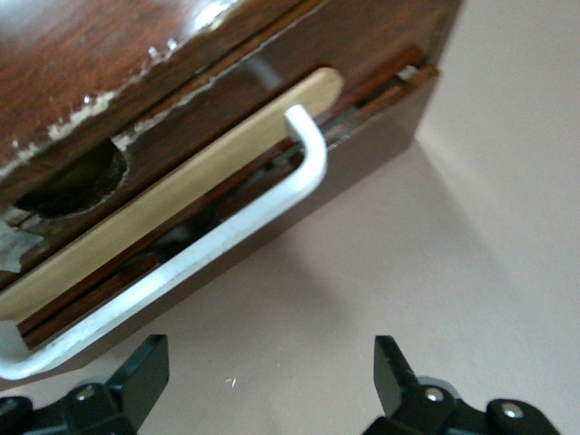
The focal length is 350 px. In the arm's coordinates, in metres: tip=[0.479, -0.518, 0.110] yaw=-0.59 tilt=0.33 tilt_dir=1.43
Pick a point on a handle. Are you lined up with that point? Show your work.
Handle: at (19, 364)
Going straight down, the gripper lands at: (302, 330)
Offset right in the picture ≈ -0.091 m
Offset up in the picture ≈ 0.001 m
Picture right, in the arm's axes = (cos(yaw), sin(yaw)) = (cos(-0.59), sin(-0.59)) = (0.831, -0.556)
Picture up, in the arm's axes = (-sin(yaw), cos(yaw)) = (0.556, 0.831)
Move = offset right × picture right + offset up × picture up = -0.091 × (0.831, -0.556) + 0.001 × (0.556, 0.831) = (-0.075, 0.051) m
Target = tip + move = (0.479, -0.518) + (-0.075, 0.051) = (0.404, -0.467) m
Length of the move = √((-0.075)² + 0.051²) = 0.091 m
Lined up (within 0.02 m)? 0.091 ≥ 0.02, so no
